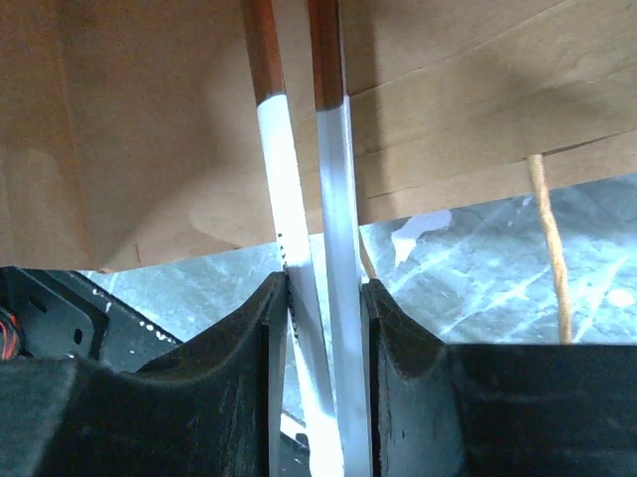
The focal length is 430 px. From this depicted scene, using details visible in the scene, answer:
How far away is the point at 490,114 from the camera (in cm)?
15.8

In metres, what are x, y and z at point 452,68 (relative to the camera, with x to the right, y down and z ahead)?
(0.050, -0.064, 0.159)

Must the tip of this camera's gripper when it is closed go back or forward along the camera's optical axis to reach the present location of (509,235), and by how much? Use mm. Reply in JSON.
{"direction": "forward", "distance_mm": 23}

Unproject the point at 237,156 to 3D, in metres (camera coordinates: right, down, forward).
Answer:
(-0.036, -0.036, 0.194)

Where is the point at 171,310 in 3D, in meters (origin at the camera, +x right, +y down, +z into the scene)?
(-0.083, 0.041, 0.250)

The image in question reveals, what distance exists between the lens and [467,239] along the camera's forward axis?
0.179m

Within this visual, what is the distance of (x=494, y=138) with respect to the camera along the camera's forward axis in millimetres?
160

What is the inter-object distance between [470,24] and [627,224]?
9.5 cm

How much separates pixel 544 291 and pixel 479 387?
16.0 centimetres

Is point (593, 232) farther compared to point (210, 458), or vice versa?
point (593, 232)

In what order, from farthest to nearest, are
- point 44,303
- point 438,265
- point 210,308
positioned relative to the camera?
point 44,303 → point 210,308 → point 438,265

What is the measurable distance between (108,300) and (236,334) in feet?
0.664

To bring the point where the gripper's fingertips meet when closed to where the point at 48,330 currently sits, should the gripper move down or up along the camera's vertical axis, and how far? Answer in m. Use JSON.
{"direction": "down", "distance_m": 0.040}

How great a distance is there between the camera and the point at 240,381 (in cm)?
7.6

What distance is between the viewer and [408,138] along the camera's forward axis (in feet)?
0.566

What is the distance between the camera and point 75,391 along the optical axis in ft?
0.121

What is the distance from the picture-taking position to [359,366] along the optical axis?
0.139 meters

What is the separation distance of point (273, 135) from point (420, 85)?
0.066 m

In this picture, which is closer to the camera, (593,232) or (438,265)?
(593,232)

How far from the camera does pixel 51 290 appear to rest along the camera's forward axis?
0.272 meters

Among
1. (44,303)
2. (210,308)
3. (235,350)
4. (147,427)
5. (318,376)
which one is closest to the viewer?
(147,427)

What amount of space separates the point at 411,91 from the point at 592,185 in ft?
0.256

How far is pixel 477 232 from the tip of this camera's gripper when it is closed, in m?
0.072

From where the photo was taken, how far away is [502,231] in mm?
173

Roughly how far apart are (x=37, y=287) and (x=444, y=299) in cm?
24.5

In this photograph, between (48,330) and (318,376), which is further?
(48,330)

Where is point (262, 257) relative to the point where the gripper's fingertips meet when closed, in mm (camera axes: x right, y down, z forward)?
(-32, -8, 70)
